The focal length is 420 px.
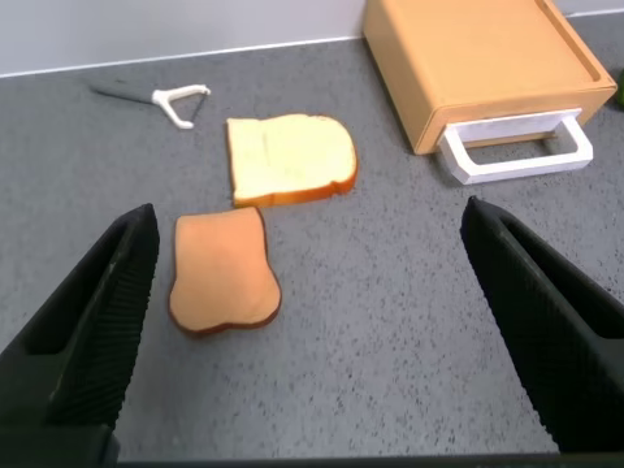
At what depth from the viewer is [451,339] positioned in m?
0.38

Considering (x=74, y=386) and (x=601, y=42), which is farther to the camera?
(x=601, y=42)

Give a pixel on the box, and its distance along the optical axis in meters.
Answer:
(480, 59), 0.452 meters

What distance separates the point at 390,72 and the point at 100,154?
339 millimetres

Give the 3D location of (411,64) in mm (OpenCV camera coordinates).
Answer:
(102, -175, 441)

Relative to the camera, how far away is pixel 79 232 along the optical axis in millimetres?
393

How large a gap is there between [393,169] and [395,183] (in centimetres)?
1.9

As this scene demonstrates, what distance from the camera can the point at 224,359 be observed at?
35.2cm

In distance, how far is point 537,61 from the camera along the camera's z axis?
18.00 inches

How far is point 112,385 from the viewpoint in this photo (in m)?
0.08

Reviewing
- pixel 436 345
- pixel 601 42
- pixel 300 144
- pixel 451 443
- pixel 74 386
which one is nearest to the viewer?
pixel 74 386

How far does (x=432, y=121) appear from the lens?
1.382 feet

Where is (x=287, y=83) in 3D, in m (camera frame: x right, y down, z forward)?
(-0.030, -0.184, 0.512)

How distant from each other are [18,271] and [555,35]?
0.61 meters

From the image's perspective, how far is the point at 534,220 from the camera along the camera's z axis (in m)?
0.45

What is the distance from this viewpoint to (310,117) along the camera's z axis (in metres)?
0.46

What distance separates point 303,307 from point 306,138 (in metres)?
0.18

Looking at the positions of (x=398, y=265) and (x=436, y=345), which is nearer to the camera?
(x=436, y=345)
